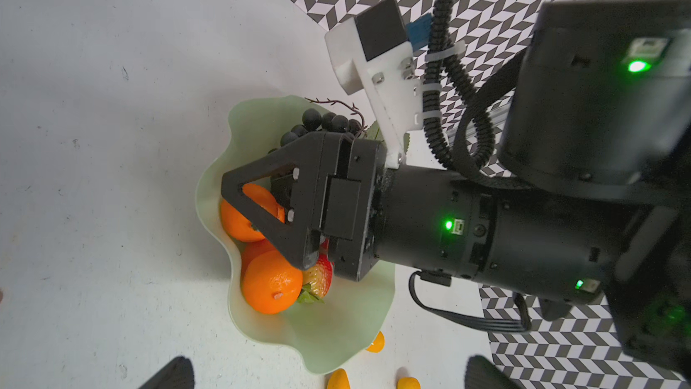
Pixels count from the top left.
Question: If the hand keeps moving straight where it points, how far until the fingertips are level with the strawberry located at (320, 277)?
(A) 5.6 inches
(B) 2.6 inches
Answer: (A) 5.6 inches

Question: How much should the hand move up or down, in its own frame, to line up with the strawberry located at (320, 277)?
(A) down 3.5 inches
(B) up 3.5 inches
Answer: (A) down 3.5 inches

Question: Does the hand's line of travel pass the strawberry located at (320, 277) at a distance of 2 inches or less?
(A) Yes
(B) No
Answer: (B) No

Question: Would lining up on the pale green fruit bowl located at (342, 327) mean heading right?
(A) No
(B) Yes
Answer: (B) Yes

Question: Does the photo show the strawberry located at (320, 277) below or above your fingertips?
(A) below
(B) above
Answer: (B) above

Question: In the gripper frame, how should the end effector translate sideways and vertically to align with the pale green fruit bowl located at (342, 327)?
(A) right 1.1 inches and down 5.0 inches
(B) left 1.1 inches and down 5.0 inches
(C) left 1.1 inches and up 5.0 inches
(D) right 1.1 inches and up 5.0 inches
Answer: (A) right 1.1 inches and down 5.0 inches

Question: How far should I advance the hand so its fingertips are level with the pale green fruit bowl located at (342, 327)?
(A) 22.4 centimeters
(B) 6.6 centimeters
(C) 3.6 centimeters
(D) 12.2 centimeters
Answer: (D) 12.2 centimeters

